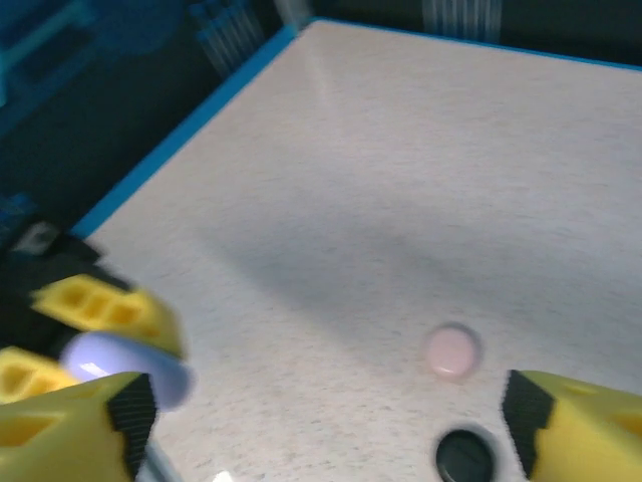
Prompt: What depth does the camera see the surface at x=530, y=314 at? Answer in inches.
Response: Maybe 14.9 inches.

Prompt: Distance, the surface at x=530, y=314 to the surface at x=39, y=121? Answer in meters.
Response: roughly 0.741 meters

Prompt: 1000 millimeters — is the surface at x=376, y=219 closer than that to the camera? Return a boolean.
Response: true

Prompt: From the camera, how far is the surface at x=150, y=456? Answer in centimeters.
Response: Close to 42.2 centimeters.

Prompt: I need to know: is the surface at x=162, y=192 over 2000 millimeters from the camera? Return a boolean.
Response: false

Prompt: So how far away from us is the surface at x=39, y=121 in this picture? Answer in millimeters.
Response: Around 616 millimeters.

